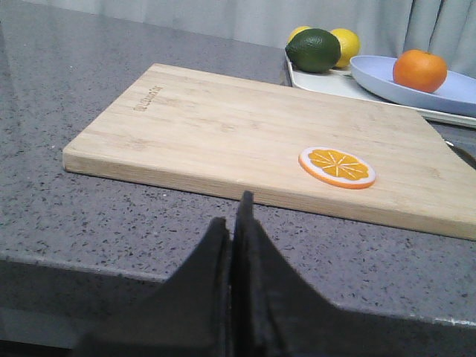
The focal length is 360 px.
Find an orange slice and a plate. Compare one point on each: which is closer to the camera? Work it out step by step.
Orange slice: pixel (338, 167), depth ~ 27.8 cm
Plate: pixel (377, 79), depth ~ 49.6 cm
Comparison: 27.8 < 49.6
Answer: orange slice
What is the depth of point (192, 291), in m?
0.075
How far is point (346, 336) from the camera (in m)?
0.061
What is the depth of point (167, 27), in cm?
74.7
